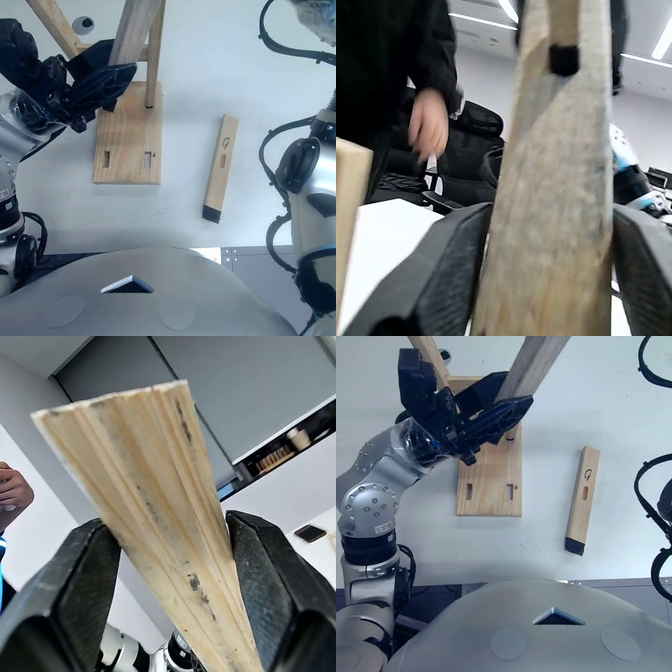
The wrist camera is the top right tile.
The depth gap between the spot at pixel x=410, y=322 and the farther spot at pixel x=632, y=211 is 0.02 m.
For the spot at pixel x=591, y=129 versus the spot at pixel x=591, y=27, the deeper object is the spot at pixel x=591, y=27.
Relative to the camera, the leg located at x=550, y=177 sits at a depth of 0.08 m.
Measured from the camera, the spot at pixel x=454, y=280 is 0.07 m away.
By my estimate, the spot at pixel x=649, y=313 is 0.05 m from the camera.
